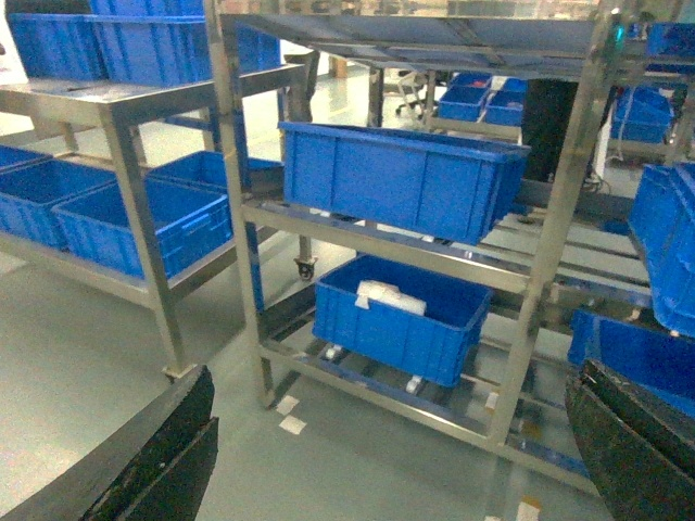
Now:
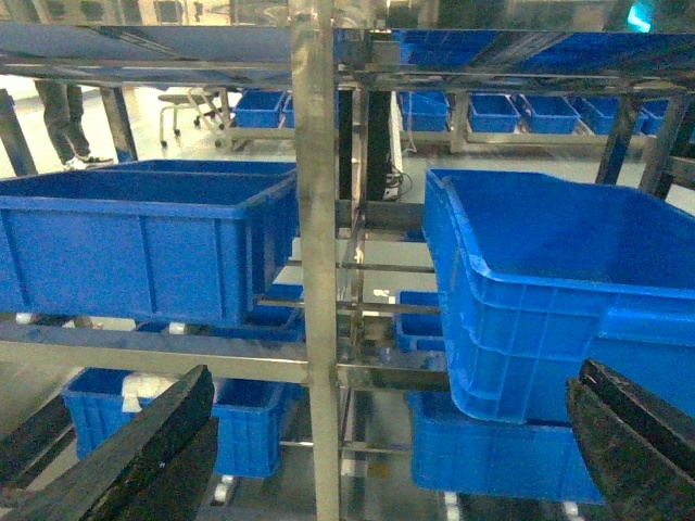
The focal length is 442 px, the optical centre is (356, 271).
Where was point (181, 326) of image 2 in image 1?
[431, 238]
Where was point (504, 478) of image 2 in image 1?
hidden
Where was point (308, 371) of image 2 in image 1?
[527, 285]
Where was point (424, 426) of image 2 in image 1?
hidden
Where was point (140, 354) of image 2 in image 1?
[406, 248]
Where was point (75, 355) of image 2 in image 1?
[362, 240]
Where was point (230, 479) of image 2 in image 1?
[419, 380]
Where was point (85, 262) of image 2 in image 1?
[378, 180]
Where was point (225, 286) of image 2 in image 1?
[473, 212]
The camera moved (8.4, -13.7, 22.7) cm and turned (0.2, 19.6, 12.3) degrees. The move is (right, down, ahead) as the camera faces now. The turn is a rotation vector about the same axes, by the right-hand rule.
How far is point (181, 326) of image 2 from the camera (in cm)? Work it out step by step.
Same point in image 1: (431, 238)
Lens distortion: small
With the camera's turn undone = (431, 238) rotated by (-0.2, -19.6, -12.3) degrees = (271, 241)
Shift in x = 271 − 181 = 90 px
Pixels from centre = 271 − 356 = -85 px
Depth = (focal length × move right − pixels from centre × move ahead) ÷ shift = (442 × 8.4 − (-85) × 22.7) ÷ 90 = (3712.8 − (-1929.5)) ÷ 90 = 5642.3 ÷ 90 = 62.7 cm
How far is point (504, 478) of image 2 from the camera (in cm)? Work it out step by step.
Same point in image 1: hidden, so can't triangulate
Estimated depth ≈ 83.4 cm
